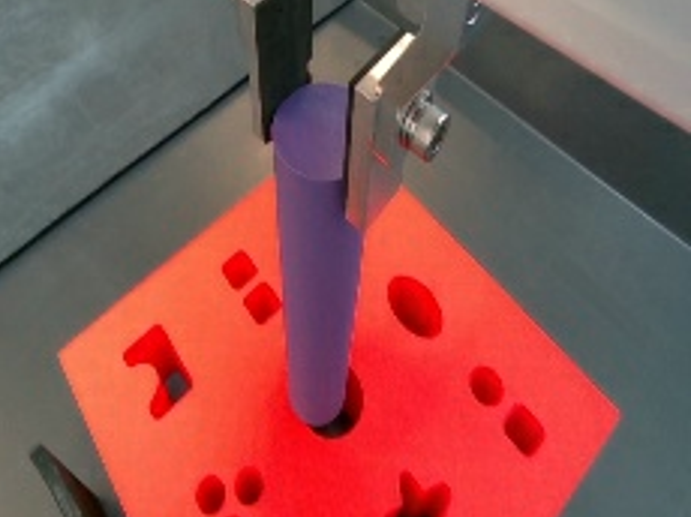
(1) If I put my fingers on the right side of the red block at [467, 434], from the camera's view, are they between the red block at [467, 434] and the purple round peg? Answer in JSON.
Solution: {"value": "no"}
(2) Dragging both straight at the camera, does the purple round peg reach it after the red block at [467, 434]? Answer in JSON.
Solution: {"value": "no"}
(3) In photo terms, if a rope tied to the red block at [467, 434] is pulled leftwards, does the red block at [467, 434] move toward the centre or away from the centre? Answer in JSON.
Solution: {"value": "toward the centre"}
